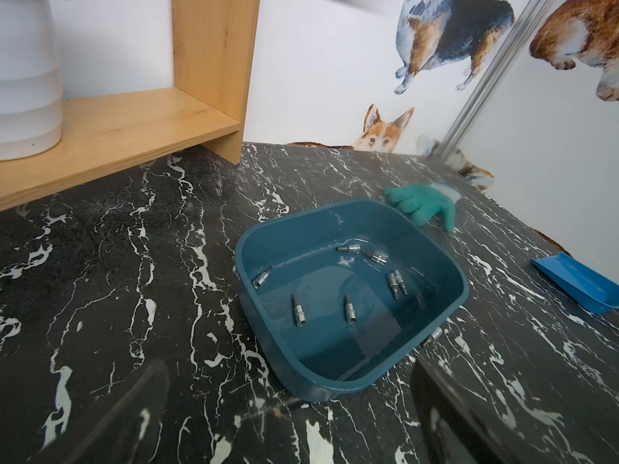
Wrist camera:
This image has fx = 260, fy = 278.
In this image, is the spot at pixel (38,146) over 50cm away from the camera? nope
What is the distance between the camera and the storage box @ (330,387)? Reply in plain English. The camera sees the storage box @ (330,387) at a depth of 17.9cm.
Camera distance of the spot at pixel (252,29)? Reply in plain English. Relative to the camera, the spot at pixel (252,29) sits at a depth of 33.8cm.
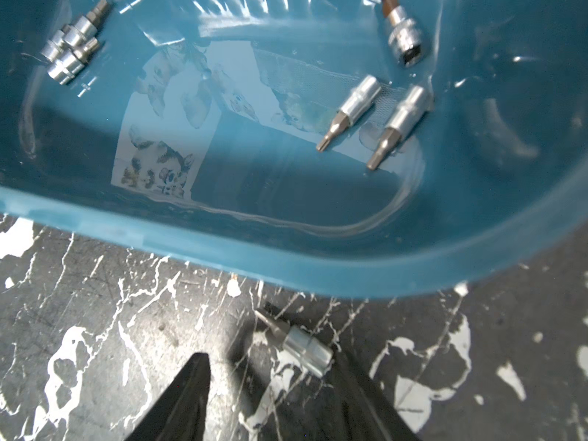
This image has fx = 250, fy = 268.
In this image, is the spot at pixel (546,347) over 20cm away from the camera? nope
What is the distance between the camera and the spot at pixel (303,128)? Reply in plain English. The camera sees the spot at pixel (303,128) at a depth of 11.5cm.
Camera distance of the spot at pixel (359,409)? Reply in plain English. Relative to the camera, the spot at pixel (359,409) sits at a depth of 7.1cm.
